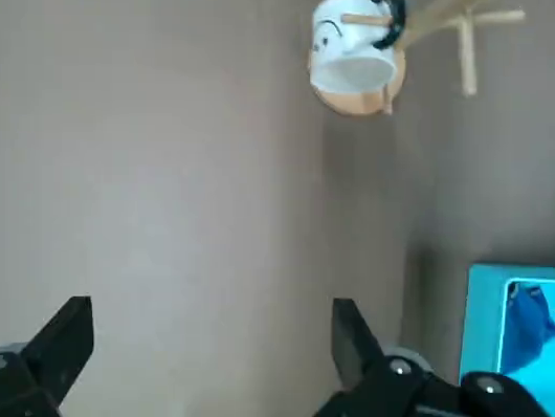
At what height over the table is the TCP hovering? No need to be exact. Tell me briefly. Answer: The drop is 493 mm.
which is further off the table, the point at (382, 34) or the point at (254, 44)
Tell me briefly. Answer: It's the point at (382, 34).
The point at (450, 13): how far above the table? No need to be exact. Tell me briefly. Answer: It's 285 mm up.
